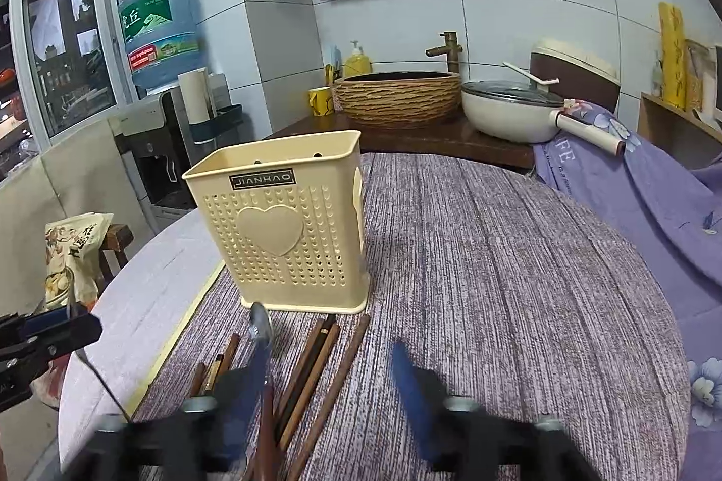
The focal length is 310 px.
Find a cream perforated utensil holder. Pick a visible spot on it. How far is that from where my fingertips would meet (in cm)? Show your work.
Where the fingertips would meet: pixel (330, 349), depth ≈ 12.9 cm
Cream perforated utensil holder: pixel (278, 203), depth ≈ 23.1 cm
Ahead = object depth − fingertip depth = 23.1 − 12.9 = 10.2 cm
Right of the fingertips ≈ -3.8 cm
Down from the fingertips ≈ -8.2 cm
Total distance = √(ahead² + right² + down²) = √(10.2² + (-3.8)² + (-8.2)²) = 13.6 cm
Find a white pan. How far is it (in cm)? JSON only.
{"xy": [506, 110], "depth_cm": 55.0}
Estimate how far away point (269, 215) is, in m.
0.239
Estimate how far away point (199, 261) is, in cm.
41.0
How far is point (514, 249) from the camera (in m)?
0.323
